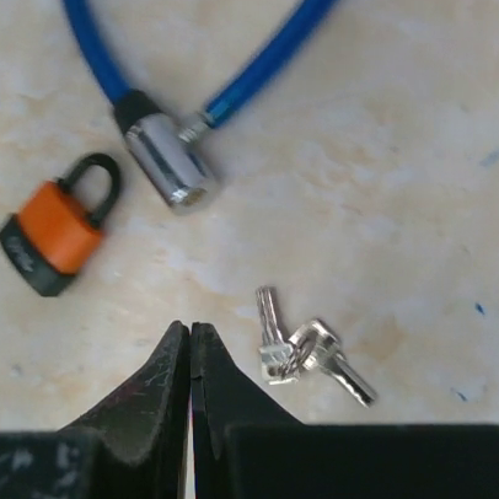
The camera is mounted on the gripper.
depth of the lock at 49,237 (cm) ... 25.7
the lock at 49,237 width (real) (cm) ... 4.1
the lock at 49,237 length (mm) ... 70
